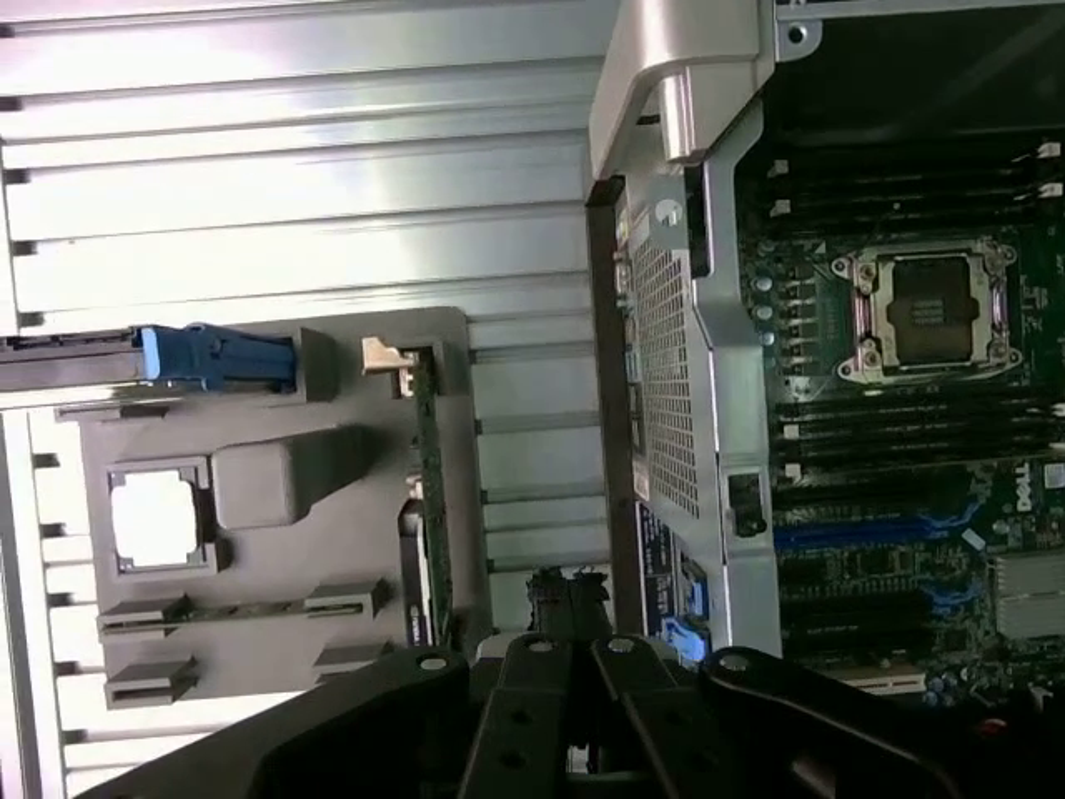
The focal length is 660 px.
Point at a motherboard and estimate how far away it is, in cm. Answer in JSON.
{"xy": [904, 267], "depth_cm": 35.3}
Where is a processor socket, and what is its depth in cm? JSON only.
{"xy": [929, 300], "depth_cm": 35.3}
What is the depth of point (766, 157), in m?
0.343
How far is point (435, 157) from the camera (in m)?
0.367
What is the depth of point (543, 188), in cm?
36.7
